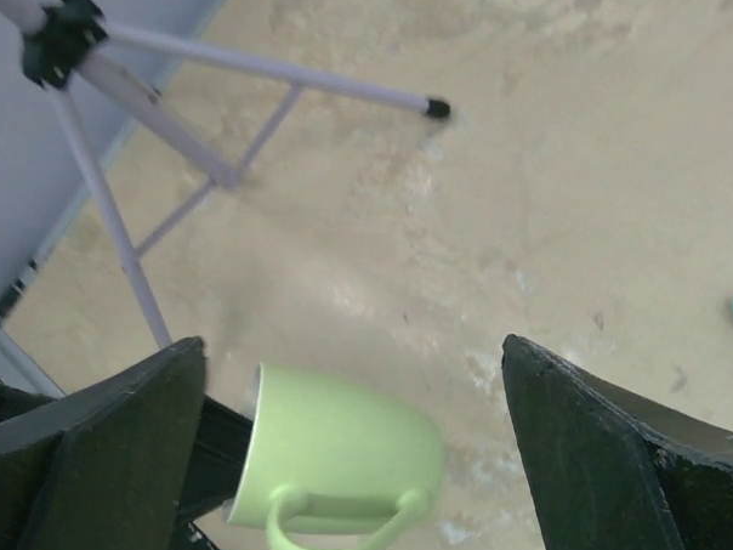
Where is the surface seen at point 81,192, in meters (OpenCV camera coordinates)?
(-0.367, -0.107, 0.671)

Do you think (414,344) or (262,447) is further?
(414,344)

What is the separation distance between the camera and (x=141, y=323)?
55.6 centimetres

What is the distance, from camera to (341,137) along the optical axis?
0.546 m

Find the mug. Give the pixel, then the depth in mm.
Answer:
(350,446), 247 mm

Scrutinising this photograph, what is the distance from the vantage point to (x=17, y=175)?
611 mm

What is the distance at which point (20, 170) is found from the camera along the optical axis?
2.000 ft

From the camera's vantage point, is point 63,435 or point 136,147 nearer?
point 63,435

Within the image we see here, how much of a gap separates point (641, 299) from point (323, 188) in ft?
1.002

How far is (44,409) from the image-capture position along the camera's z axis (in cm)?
8.9

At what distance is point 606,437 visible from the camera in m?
0.087

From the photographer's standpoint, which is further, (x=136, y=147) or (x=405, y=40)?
(x=136, y=147)

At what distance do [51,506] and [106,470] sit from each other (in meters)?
0.016

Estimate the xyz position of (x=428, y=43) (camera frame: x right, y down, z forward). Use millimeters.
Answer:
(64, -239, 546)

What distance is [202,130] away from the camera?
60.4cm

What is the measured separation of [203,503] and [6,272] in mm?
551

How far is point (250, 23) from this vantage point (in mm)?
628
